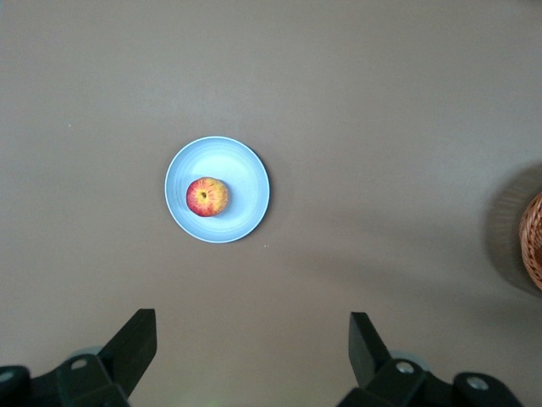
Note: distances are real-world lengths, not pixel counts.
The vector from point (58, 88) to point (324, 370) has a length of 30.4 inches.
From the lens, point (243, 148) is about 23.7 inches away.
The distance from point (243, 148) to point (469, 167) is 16.1 inches.
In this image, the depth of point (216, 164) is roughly 24.5 inches.
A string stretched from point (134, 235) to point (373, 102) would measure 20.8 inches.
